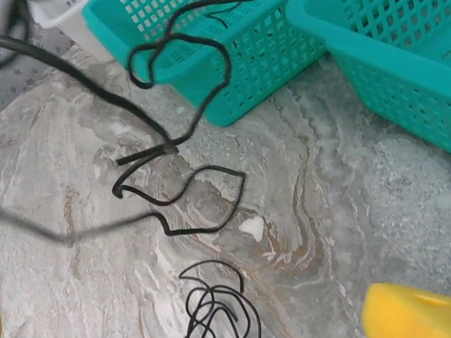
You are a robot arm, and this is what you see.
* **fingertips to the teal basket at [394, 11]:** 29.8 centimeters
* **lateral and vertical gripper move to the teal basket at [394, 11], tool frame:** 16.9 centimeters right / 5.8 centimeters up
